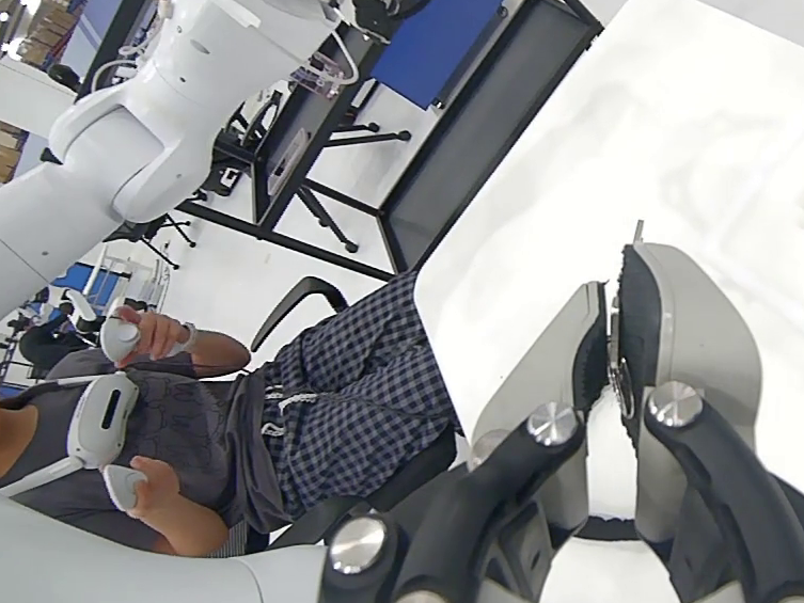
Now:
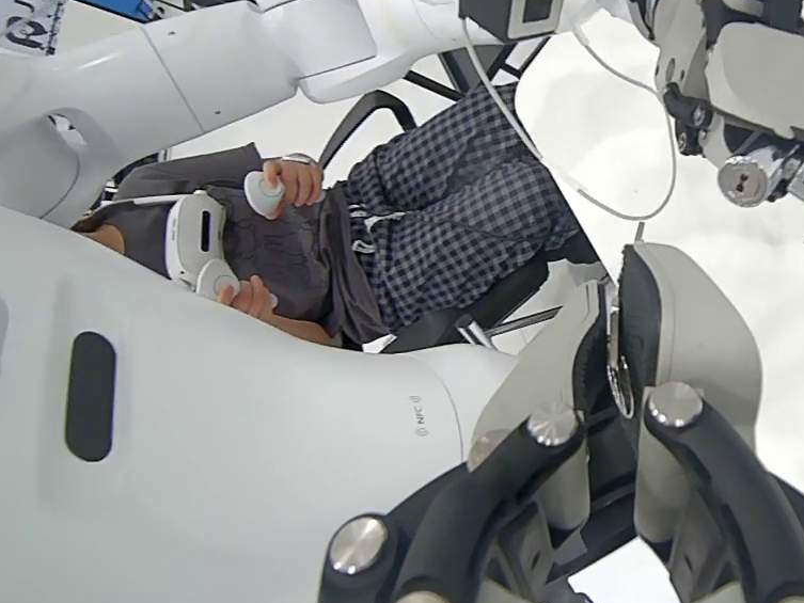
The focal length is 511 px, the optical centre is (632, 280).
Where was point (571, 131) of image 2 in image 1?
[455, 320]
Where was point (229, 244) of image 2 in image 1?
[133, 424]
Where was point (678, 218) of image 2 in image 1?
hidden
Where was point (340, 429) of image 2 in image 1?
out of view
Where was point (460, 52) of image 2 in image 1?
[404, 239]
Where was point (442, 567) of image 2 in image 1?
on the gripper
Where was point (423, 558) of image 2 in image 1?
on the gripper
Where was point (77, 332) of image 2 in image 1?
out of view
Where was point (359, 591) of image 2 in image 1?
on the gripper
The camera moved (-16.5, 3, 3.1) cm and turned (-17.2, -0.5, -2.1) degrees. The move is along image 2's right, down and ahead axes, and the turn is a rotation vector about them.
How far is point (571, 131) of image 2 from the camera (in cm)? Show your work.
In image 1: (455, 320)
Lens distortion: small
With the camera's turn undone = (455, 320) rotated by (17.2, 0.5, 2.1) degrees = (457, 158)
Shift in x = 457 - 571 = -114 px
Pixels from centre = 457 - 632 = -175 px
Depth = (focal length × move right - pixels from centre × move ahead) / shift = (511 × (-16.5) - (-175) × 3.1) / (-114) = (-8431.5 - (-542.5)) / (-114) = -7889 / (-114) = 69.2 cm
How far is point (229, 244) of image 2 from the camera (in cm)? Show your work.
In image 1: (133, 424)
Lens distortion: too large to triangulate
Depth ≈ 83.5 cm
